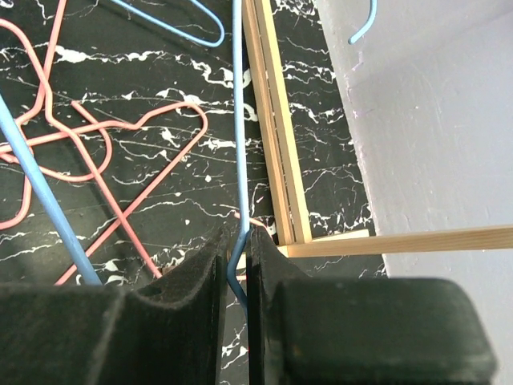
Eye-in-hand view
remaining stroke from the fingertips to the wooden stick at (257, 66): 26 centimetres
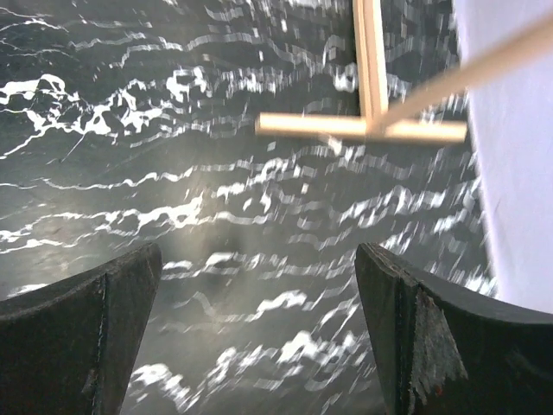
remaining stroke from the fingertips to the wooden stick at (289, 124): 21 centimetres
